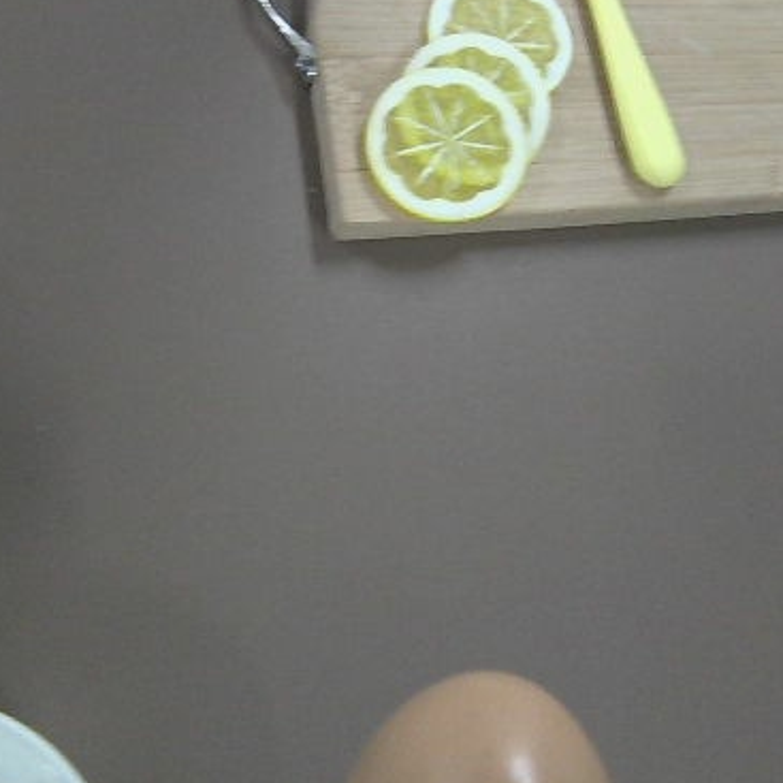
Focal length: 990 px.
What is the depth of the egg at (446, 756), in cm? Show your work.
Actual span ≈ 3.9 cm
Edge pixels: (361, 756), (598, 756)
Span in the image = 598 − 361 = 237 px
Depth = focal length × actual span / span in the image = 990 × 3.9 / 237 = 16.3 cm
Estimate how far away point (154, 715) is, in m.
0.300
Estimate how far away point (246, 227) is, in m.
0.351
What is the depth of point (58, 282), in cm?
32.9
